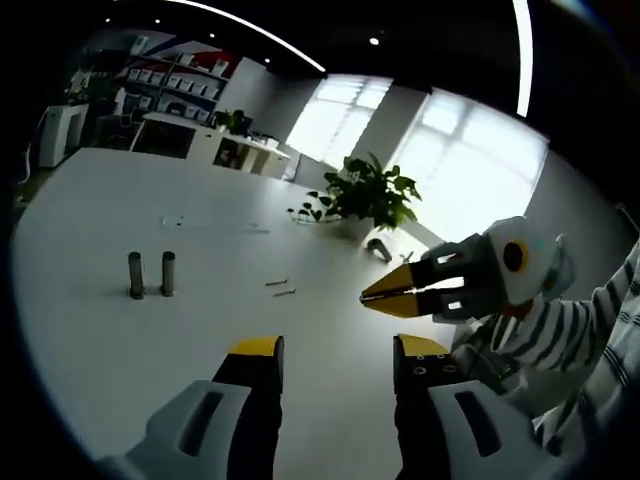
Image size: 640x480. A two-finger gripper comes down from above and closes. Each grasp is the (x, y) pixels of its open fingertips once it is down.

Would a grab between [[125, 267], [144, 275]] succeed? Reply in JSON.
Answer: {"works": false, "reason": "misses"}

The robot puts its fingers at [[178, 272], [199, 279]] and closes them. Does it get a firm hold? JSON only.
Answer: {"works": false, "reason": "finger_hits_object"}

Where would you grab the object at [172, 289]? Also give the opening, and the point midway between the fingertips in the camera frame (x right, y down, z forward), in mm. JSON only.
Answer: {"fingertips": [[154, 272], [181, 274]], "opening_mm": 42, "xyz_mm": [-228, 40, 222]}

